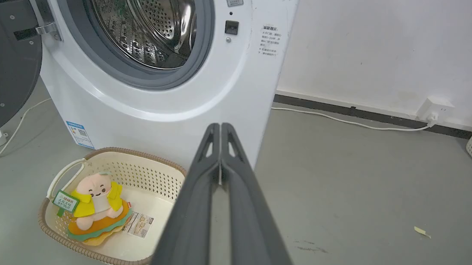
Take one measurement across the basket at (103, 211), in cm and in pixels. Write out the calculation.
Real size ≈ 25.0 cm
Opposite edges: (85, 255), (130, 150)
Size in the image = √((130 - 85)² + (255 - 150)²) = 114 px
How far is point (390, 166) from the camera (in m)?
0.736
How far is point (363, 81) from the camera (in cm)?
83.8
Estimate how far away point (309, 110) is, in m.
0.962
